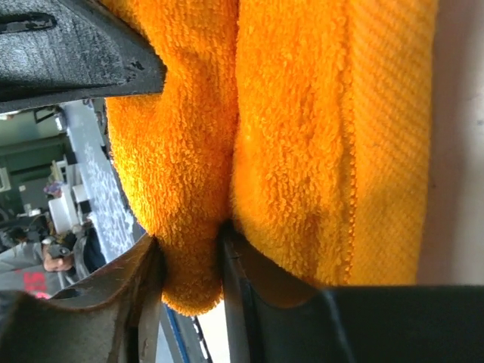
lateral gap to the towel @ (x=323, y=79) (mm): right: 32
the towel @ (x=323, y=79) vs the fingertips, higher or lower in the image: higher
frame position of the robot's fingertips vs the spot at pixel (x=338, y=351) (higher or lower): higher
